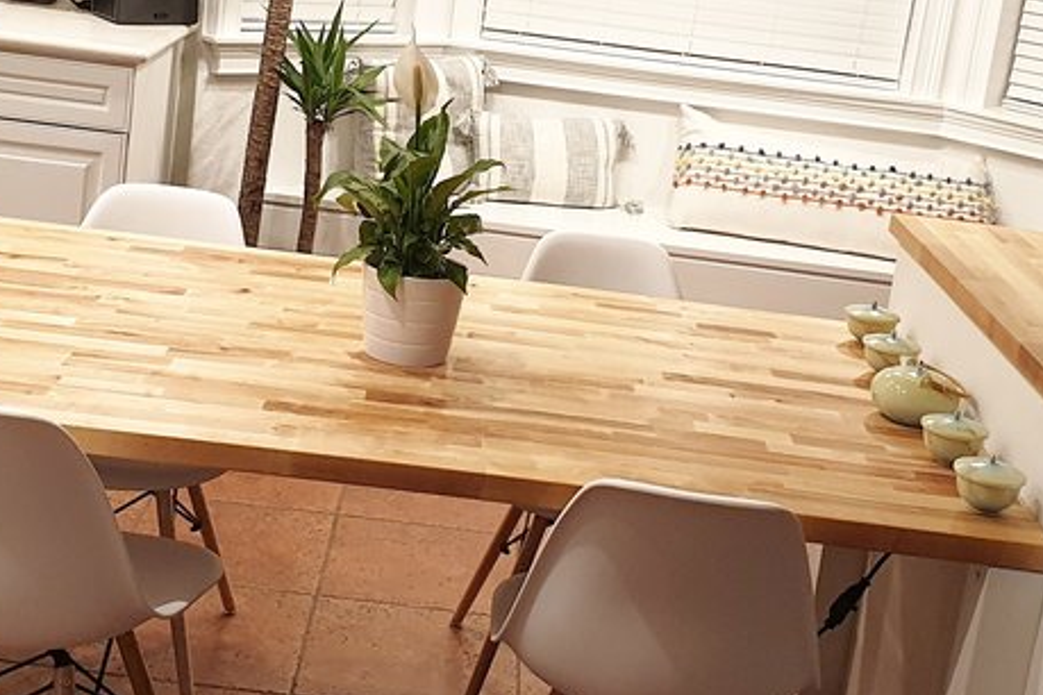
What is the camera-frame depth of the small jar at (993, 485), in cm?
237.9
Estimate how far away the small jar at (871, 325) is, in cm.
312.5
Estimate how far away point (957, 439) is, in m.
2.553
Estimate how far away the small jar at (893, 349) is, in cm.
295.1
